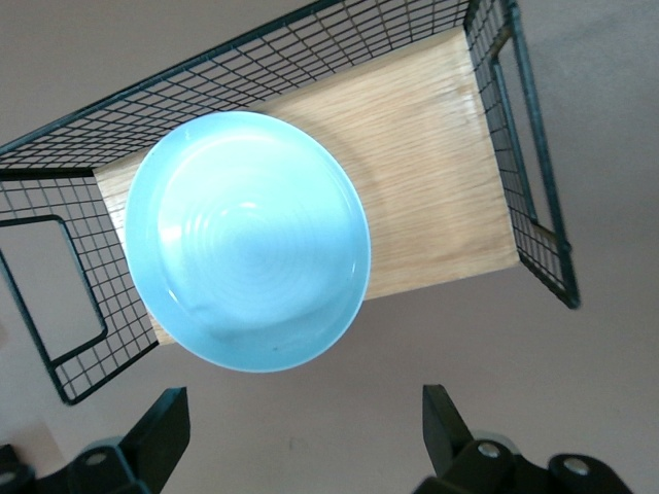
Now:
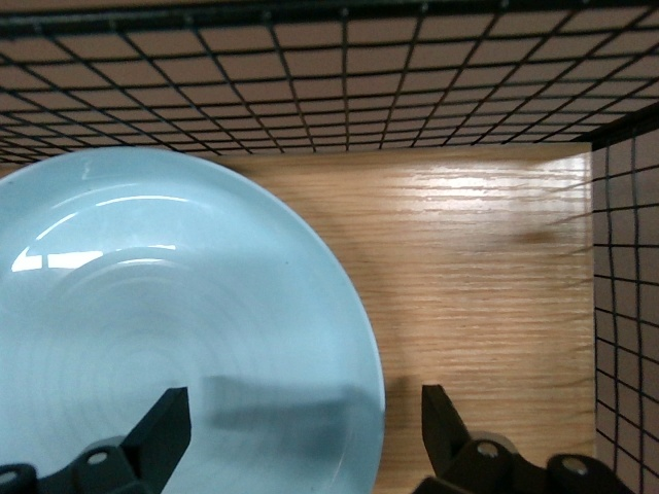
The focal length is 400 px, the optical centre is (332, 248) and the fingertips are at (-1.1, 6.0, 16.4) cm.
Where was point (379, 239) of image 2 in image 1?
[347, 127]
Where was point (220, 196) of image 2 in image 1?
[258, 129]
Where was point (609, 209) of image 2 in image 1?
[481, 62]
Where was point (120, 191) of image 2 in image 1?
[208, 141]
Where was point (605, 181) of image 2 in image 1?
[475, 46]
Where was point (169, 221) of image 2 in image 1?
[235, 150]
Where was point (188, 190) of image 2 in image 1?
[238, 131]
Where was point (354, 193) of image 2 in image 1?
[327, 105]
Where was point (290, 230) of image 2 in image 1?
[298, 139]
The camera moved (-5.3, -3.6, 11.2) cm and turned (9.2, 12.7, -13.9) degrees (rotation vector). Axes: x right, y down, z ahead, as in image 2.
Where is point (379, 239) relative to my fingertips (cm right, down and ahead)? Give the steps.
Match in image 1: (347, 127)
Lens distortion: small
With the camera's turn undone = (347, 127) rotated by (-9.2, -12.7, 13.9) degrees = (280, 190)
Disparity in x = 280 - 379 = -99 px
Pixels from centre = 280 - 332 = -52 px
Depth = (focal length * move right - pixels from centre * move ahead) / disparity = (400 * (-5.3) - (-52) * 11.2) / (-99) = (-2120 - (-582.4)) / (-99) = -1537.6 / (-99) = 15.5 cm
Right of the camera = (x - centre x) * depth / focal length = (379 - 332) * 15.5 / 400 = 1.8 cm
Down from the camera = (y - centre y) * depth / focal length = (239 - 248) * 15.5 / 400 = -0.3 cm
Offset = (right, down, depth) - fingertips = (1.8, -0.3, 15.5) - (-1.1, 6.0, 16.4) = (2.9, -6.3, -0.9) cm
If I closed now, would that point be between the fingertips? no
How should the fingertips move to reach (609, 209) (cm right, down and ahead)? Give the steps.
Match in image 1: (481, 62)
Lens distortion: small
With the camera's turn undone = (481, 62) rotated by (-9.2, -12.7, 13.9) degrees = (410, 169)
Disparity in x = 410 - 609 = -199 px
Pixels from centre = 410 - 332 = 78 px
Depth = (focal length * move right - pixels from centre * move ahead) / disparity = (400 * (-5.3) - 78 * 11.2) / (-199) = (-2120 - 873.6) / (-199) = -2993.6 / (-199) = 15.0 cm
Right of the camera = (x - centre x) * depth / focal length = (609 - 332) * 15.0 / 400 = 10.4 cm
Down from the camera = (y - centre y) * depth / focal length = (209 - 248) * 15.0 / 400 = -1.5 cm
Offset = (right, down, depth) - fingertips = (10.4, -1.5, 15.0) - (-1.1, 6.0, 16.4) = (11.5, -7.5, -1.4) cm
If I closed now, would that point be between the fingertips? no
